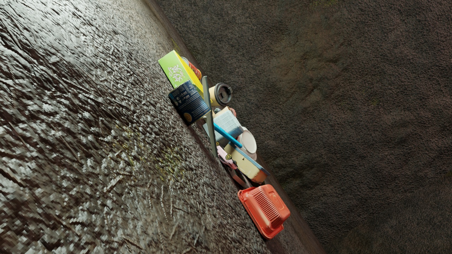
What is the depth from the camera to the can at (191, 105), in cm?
92.0
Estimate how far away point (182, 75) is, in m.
1.121
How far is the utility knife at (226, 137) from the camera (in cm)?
108.0
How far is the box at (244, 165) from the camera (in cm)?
108.7
